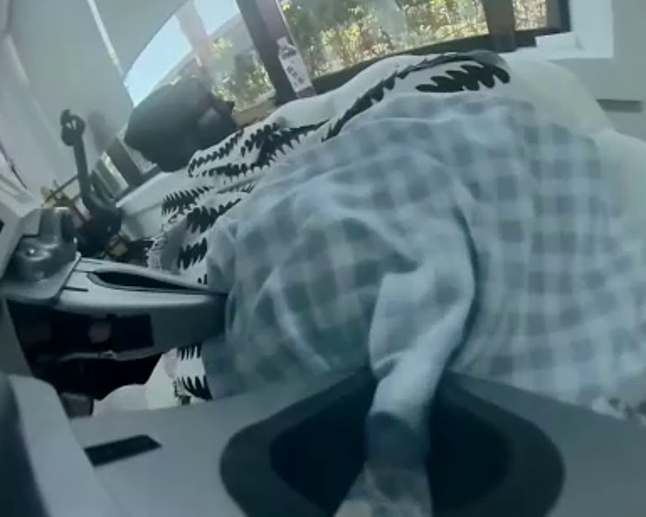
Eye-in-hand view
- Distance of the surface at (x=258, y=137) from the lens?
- around 44.1 centimetres
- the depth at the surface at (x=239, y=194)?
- around 41.9 centimetres
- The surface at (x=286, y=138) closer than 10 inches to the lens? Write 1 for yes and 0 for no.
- 0
